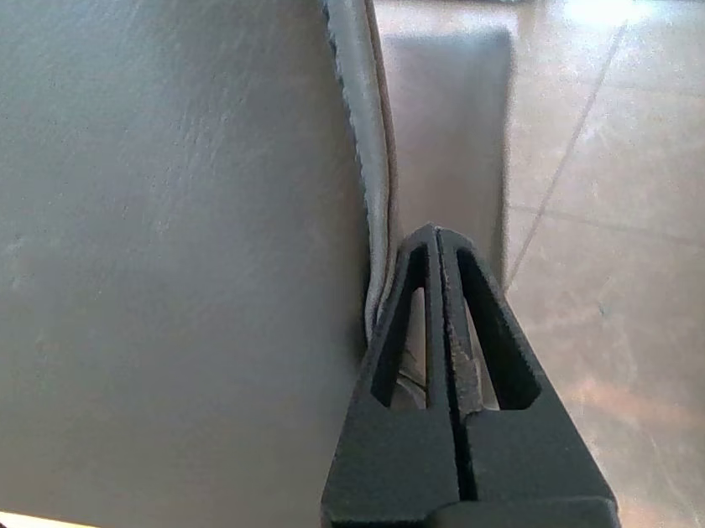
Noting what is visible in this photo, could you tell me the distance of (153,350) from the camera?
0.165 metres

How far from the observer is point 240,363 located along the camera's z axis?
165mm

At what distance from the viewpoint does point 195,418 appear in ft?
0.575

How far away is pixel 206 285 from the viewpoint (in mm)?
157

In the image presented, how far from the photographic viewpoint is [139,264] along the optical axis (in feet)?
0.504

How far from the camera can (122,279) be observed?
15.5 cm

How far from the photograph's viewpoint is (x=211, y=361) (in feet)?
0.546

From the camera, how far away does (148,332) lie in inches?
6.42
